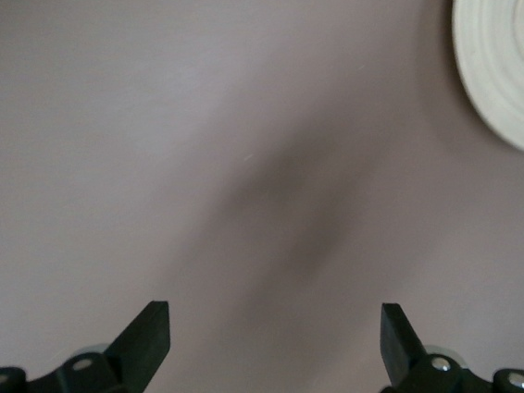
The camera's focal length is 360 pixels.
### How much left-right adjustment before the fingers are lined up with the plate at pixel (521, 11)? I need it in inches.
right 9.3 in

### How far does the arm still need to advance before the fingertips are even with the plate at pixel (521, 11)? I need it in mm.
216 mm

